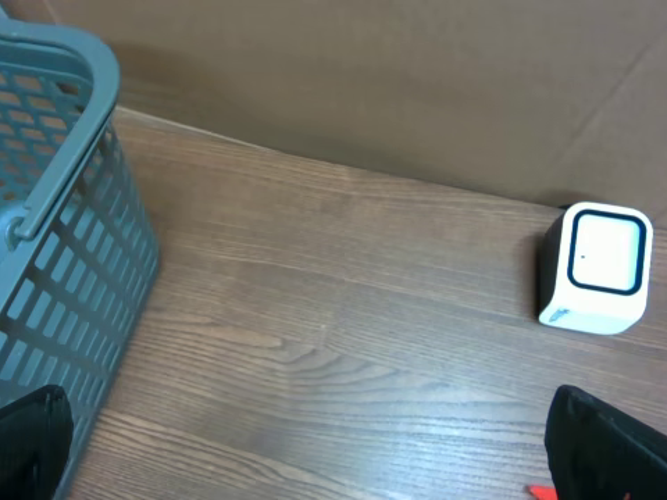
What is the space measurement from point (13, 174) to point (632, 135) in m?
0.682

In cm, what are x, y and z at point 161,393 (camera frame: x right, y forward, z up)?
(-19.0, 48.3, -15.9)

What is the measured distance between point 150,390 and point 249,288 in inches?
6.28

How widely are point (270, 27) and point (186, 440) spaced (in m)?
0.450

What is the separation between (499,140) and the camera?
1.755 feet

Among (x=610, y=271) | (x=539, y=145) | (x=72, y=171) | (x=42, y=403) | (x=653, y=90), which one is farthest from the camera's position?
(x=539, y=145)

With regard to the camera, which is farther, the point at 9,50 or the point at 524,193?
the point at 524,193

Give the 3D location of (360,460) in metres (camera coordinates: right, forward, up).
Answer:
(0.027, 0.463, -0.216)

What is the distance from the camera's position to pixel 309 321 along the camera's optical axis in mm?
527

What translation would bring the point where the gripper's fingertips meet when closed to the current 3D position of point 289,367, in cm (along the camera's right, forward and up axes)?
(-4.2, 40.8, -9.7)

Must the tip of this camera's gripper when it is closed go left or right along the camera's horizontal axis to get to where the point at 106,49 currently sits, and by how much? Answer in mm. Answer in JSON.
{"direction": "left", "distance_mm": 157}

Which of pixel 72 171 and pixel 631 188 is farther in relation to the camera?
pixel 631 188

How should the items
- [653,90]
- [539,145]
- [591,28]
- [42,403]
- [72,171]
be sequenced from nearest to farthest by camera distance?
[42,403]
[72,171]
[591,28]
[653,90]
[539,145]

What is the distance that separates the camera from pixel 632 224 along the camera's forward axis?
495 mm

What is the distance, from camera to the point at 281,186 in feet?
2.009

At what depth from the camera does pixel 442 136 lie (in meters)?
0.553

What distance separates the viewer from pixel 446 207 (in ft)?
1.984

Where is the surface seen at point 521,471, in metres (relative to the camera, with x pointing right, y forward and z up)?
(0.189, 0.466, -0.224)

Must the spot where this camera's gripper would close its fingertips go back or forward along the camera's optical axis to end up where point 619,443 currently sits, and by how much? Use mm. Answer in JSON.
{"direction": "back", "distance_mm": 22}

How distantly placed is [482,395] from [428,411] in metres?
0.063

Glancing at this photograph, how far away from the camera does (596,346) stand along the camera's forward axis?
1.732 feet

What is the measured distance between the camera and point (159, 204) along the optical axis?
593 millimetres

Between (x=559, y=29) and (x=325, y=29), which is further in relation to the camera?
(x=325, y=29)

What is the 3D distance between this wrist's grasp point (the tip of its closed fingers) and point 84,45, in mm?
338

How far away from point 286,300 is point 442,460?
0.239m

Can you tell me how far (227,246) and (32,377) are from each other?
28.8cm

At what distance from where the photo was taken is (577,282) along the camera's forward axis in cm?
48.6
